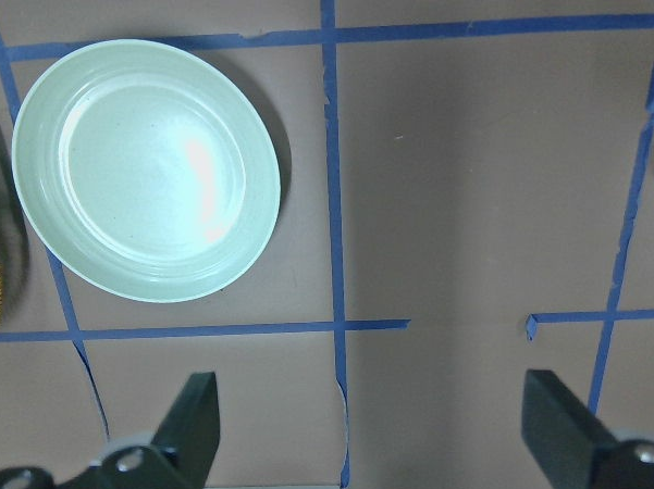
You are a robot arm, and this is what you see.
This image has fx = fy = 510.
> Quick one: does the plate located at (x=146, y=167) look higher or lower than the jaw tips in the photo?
Higher.
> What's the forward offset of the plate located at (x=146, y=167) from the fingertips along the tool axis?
24.4 cm.
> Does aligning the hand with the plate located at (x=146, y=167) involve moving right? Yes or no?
No.
